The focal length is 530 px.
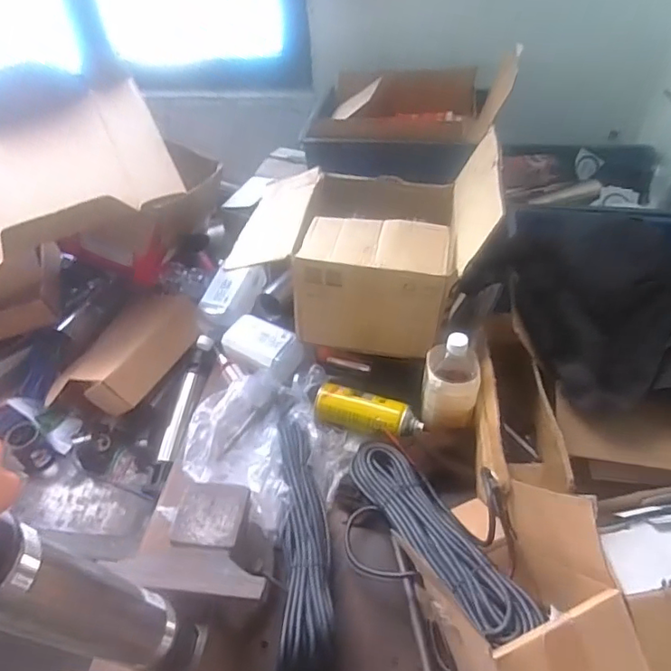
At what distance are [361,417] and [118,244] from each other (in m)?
0.778

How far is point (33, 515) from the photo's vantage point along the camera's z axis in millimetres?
1019

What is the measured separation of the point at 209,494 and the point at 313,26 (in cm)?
126.1

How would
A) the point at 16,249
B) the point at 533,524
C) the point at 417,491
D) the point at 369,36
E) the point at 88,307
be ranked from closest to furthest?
the point at 533,524
the point at 417,491
the point at 16,249
the point at 88,307
the point at 369,36

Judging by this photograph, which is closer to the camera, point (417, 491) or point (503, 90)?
point (417, 491)

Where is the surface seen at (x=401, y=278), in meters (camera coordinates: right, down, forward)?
(0.103, -0.089, 0.835)

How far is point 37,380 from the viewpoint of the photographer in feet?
3.720

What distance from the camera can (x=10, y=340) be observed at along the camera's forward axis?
1.178 meters

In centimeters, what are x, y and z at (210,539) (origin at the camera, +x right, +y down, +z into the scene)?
(-16.1, 26.2, 68.3)

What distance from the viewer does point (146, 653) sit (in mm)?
525

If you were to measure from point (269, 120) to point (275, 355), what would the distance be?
0.884 metres

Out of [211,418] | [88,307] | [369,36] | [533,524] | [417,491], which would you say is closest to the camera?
[533,524]

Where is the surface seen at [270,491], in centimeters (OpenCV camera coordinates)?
(-9.7, 23.5, 80.1)

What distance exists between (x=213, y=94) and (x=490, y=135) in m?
0.947

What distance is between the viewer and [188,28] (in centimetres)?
149.3

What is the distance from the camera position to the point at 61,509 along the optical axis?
101.5 centimetres

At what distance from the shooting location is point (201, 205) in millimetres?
1349

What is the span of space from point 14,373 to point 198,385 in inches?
16.45

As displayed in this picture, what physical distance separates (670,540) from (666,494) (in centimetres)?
7.6

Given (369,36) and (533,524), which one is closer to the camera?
(533,524)

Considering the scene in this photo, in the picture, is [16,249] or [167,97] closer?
[16,249]

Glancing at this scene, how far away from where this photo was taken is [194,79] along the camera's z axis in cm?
153.6

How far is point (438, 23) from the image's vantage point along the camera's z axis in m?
1.465
